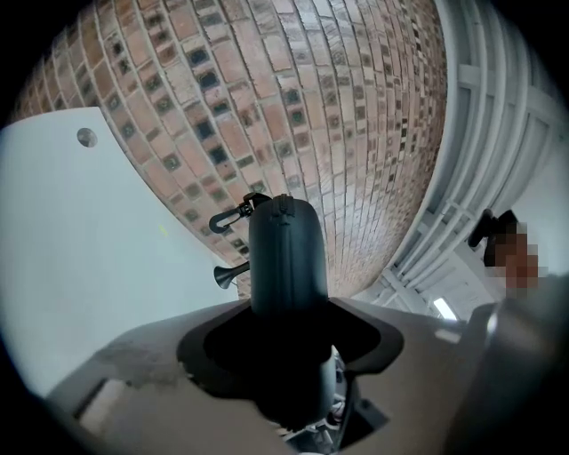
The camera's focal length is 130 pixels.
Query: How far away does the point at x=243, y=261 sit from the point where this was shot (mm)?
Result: 621 mm
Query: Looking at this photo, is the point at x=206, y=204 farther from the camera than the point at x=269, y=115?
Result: Yes
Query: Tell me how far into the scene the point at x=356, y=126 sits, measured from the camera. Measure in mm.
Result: 374 mm
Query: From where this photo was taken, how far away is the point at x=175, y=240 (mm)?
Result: 331 mm
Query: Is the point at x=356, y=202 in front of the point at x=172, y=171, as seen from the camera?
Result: No
